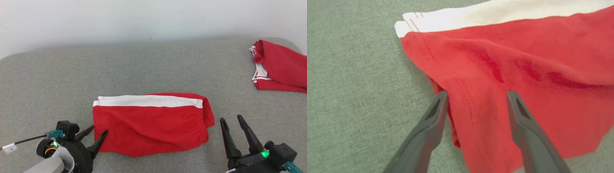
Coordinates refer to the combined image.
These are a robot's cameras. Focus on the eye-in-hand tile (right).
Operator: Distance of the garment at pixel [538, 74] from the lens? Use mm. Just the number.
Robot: 155
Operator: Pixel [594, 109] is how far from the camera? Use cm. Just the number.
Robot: 15.5
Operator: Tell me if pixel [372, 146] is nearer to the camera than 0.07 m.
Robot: no
